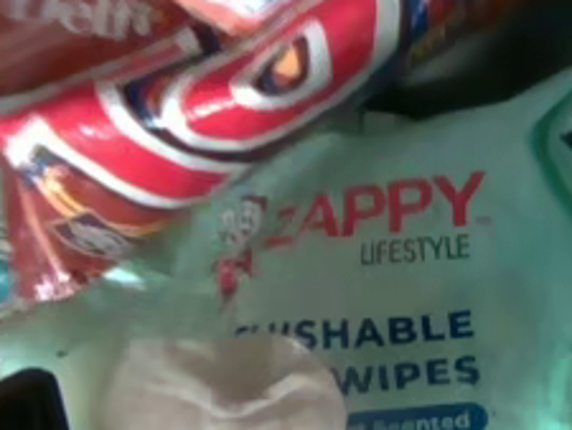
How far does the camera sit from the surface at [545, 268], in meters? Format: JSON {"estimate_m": 0.100}
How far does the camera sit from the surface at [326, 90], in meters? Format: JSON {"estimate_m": 0.099}
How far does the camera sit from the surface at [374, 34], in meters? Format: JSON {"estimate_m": 0.094}
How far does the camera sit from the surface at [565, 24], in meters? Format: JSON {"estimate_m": 0.112}
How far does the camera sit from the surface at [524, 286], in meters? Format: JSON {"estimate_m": 0.100}
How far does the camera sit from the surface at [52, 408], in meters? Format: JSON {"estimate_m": 0.104}
